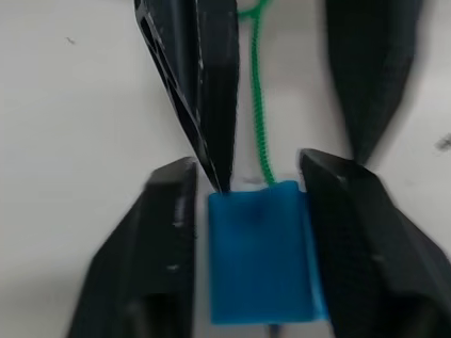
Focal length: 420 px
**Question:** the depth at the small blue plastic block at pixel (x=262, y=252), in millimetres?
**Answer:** 90 millimetres or so.

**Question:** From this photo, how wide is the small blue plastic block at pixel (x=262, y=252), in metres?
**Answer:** About 0.023 metres.

